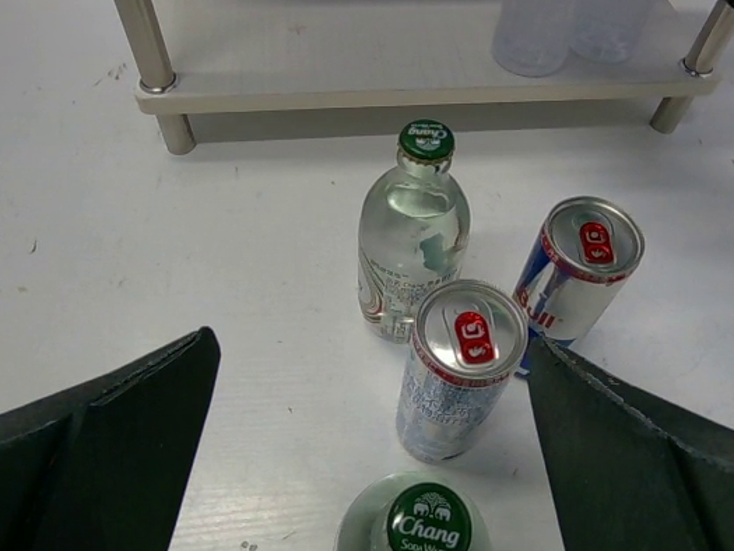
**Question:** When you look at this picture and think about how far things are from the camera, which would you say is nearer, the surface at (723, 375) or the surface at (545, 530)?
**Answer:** The surface at (545, 530).

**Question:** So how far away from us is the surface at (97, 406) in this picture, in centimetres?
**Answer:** 9.4 centimeters.

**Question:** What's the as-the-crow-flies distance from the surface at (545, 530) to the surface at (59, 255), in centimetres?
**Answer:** 39.5 centimeters.

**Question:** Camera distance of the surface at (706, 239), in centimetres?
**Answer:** 44.6 centimeters.

